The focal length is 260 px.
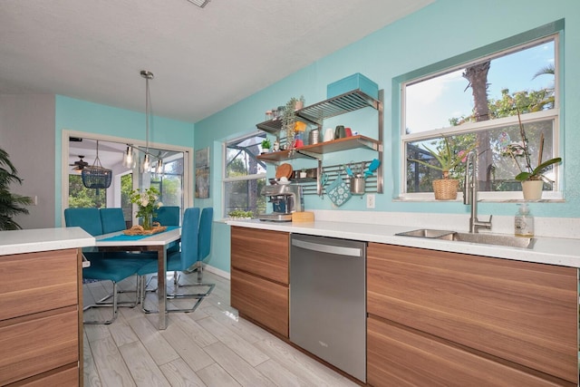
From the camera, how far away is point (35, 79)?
2871 millimetres

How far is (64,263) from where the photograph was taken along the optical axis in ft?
3.89

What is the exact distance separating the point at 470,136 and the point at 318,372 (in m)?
1.82

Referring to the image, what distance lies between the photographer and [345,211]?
2256mm

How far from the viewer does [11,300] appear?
108 cm

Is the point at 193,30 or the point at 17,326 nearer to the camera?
the point at 17,326

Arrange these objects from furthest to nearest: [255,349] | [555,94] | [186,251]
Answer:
[186,251] → [255,349] → [555,94]

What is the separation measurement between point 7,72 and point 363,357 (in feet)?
13.5

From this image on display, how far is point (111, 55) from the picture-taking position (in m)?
2.45

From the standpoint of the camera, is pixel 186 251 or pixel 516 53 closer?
pixel 516 53

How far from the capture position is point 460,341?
3.64ft

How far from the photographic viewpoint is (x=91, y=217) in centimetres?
280

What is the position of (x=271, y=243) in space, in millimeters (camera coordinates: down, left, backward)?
(384, 143, -2035)

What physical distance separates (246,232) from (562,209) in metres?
1.99

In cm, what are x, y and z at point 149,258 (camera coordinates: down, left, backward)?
(70, 152, -285)

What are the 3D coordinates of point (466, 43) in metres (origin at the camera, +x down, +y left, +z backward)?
(-0.94, -1.10, -1.66)

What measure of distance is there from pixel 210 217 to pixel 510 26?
297 centimetres

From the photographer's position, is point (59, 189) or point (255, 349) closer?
point (255, 349)

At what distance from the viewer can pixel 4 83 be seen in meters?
2.95

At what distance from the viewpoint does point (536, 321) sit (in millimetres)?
944

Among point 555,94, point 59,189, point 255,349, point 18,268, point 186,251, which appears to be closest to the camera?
point 18,268

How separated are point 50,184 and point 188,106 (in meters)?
1.96

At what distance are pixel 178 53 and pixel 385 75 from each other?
185 centimetres
